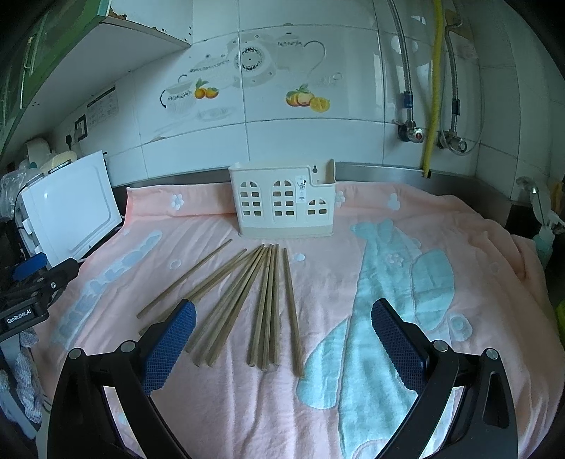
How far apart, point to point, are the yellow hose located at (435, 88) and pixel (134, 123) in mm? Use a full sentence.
Pixel (134, 123) lies at a distance from the yellow hose located at (435, 88) of about 794 mm.

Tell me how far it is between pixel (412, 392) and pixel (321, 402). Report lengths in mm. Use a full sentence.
The real-world distance between pixel (412, 392) and pixel (321, 402) is approximately 96 mm.

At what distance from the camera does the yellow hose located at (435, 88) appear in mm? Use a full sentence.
The distance between the camera and the yellow hose located at (435, 88) comes out to 307 mm.

